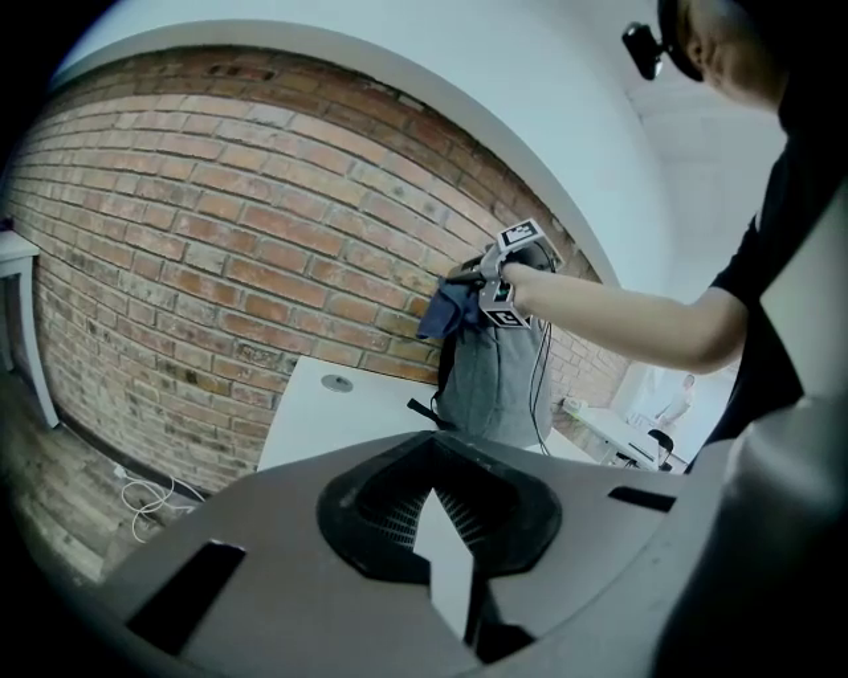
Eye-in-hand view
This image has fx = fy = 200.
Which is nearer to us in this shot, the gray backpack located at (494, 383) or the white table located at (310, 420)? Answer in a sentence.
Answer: The white table is closest.
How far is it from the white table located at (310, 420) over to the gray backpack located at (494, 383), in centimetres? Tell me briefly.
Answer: ~29.8 cm
